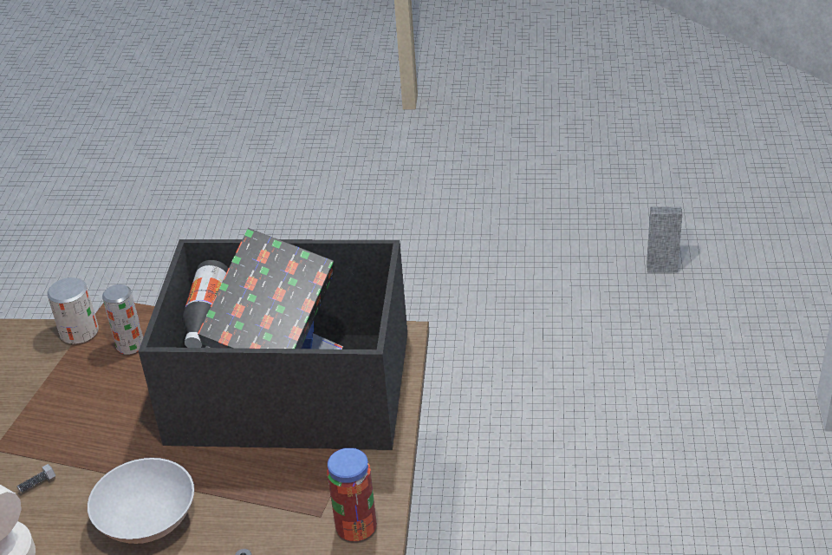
Under 5 m from the camera, the jar near column 352, row 494?
Yes.
What's the distance from my viewpoint to the box near column 267, row 296? I need it in m.
Approximately 2.17 m.
In this picture, how far from the camera is the can near column 123, row 318? I need it in m.
Approximately 2.38 m.
How far back from the lens is the spot at pixel column 247, row 343? I need it in m.
Approximately 2.15 m.
How far off is the bottle near column 202, row 298 from whoever took this picture? I need it in m.
Approximately 2.26 m.
Which object, the spot at pixel column 459, row 471 or the spot at pixel column 292, row 421, has more distance to the camera?
The spot at pixel column 459, row 471.
Looking at this photo, what's the depth of the spot at pixel column 790, row 463? I need it in m.
Approximately 3.12 m.
Could you check which is nearer to the camera, the spot at pixel column 285, row 297 or the spot at pixel column 681, row 154?
The spot at pixel column 285, row 297.
